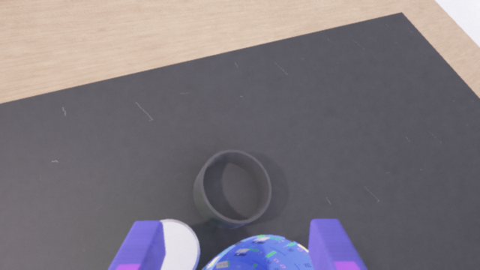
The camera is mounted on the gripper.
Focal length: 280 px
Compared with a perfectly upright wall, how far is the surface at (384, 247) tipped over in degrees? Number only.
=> 90
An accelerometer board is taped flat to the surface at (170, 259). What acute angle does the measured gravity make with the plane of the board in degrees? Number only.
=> 90
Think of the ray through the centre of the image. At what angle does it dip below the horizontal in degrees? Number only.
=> 54
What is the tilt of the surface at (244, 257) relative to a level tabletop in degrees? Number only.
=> 80
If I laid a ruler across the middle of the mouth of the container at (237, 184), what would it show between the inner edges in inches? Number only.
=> 4.5
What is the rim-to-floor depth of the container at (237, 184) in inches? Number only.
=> 1.8
